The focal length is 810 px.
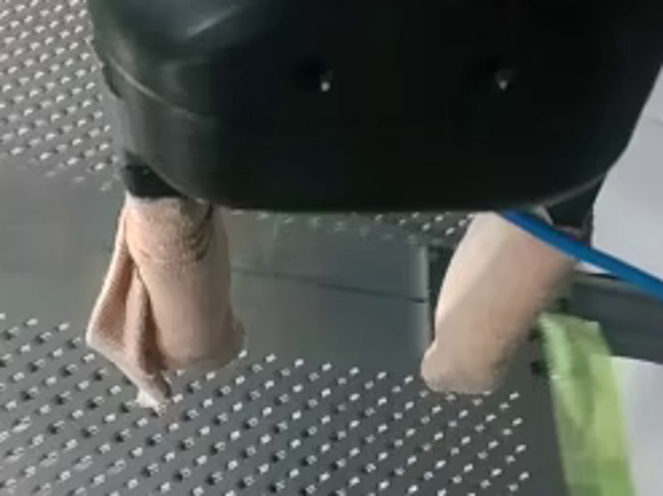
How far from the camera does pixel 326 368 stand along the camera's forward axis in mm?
557

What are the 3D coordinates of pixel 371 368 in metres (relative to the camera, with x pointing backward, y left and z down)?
(-0.564, -0.028, 0.084)

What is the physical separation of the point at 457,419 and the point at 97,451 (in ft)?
0.789

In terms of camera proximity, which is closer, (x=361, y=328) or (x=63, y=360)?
(x=63, y=360)

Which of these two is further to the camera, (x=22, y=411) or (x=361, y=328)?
(x=361, y=328)

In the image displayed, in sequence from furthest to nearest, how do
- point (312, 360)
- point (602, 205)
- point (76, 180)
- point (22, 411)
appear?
1. point (602, 205)
2. point (76, 180)
3. point (312, 360)
4. point (22, 411)

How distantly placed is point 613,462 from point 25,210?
1.467ft

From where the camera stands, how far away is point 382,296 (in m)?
0.603

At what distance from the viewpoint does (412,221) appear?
0.650 m

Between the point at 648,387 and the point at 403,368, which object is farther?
the point at 648,387

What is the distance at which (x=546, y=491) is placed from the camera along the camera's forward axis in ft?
1.795

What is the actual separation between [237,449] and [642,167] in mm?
482

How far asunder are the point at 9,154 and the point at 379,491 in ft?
1.173

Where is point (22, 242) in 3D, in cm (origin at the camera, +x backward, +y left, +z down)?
(-55.2, 21.2, -0.4)

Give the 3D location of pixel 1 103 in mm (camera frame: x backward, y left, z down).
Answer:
(-619, 252, -110)

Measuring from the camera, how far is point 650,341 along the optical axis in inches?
25.33

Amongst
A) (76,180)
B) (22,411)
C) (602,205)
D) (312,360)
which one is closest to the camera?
(22,411)

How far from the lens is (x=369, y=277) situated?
60.9 centimetres

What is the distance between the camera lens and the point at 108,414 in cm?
49.8

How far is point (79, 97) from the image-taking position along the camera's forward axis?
2.112ft

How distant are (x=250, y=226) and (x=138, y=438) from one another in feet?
0.610

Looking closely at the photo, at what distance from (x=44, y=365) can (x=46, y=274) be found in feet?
0.224

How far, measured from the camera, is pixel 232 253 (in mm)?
591
